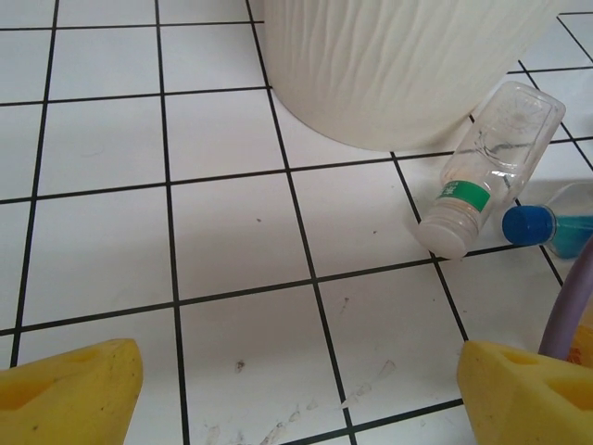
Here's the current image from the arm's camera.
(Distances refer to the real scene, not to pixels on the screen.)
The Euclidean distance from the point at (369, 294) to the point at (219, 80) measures 246 mm.
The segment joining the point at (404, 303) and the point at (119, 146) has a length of 264 mm.
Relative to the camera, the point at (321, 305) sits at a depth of 265 mm.
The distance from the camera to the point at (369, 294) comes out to 273 mm.
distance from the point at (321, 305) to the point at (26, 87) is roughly 323 mm
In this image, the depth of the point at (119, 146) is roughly 308 mm.
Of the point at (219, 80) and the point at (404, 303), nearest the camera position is the point at (404, 303).
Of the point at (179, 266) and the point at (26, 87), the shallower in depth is the point at (179, 266).
